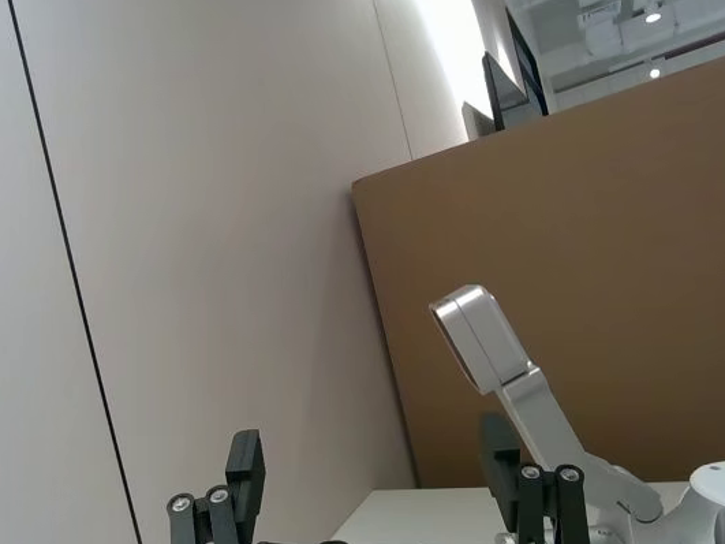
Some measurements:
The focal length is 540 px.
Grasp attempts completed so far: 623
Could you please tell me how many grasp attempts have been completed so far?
So far, 623 grasp attempts have been completed.

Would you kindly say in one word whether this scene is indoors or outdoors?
Indoors

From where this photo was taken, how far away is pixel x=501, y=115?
Approximately 216.4 cm

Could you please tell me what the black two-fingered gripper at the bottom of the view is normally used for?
It is normally used for grasping and holding objects.

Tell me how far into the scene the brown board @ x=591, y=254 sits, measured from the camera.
Approximately 82.7 cm

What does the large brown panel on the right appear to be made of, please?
Cardboard or fibreboard

